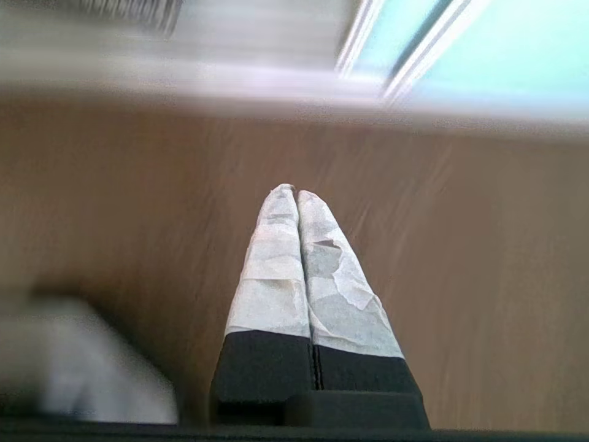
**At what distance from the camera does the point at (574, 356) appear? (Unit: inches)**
About 30.9 inches

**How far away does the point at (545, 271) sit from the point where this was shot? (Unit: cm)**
About 78.3 centimeters

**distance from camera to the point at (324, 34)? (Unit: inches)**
About 26.6 inches

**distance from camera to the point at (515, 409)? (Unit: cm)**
About 76.6 centimeters

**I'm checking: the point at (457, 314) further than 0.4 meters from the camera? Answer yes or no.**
Yes

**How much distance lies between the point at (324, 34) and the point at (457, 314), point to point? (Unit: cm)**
About 55.6 centimeters

